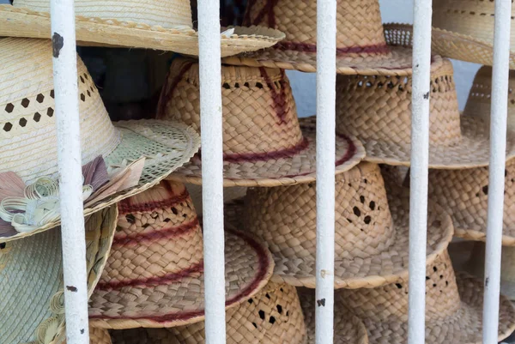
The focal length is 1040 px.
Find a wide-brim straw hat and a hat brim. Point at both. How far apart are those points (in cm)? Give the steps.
Wide-brim straw hat: at (354, 229), depth ≈ 158.2 cm
Hat brim: at (280, 165), depth ≈ 148.5 cm
Offset in the image plane ≈ 15.1 cm
Depth offset = 158.2 - 148.5 = 9.7 cm
Straight-line distance = sqrt(offset in the image plane^2 + depth offset^2) = sqrt(15.1^2 + 9.7^2) = 17.9 cm
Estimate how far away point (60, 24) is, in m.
1.038
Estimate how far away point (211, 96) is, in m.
1.104
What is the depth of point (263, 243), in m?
1.548
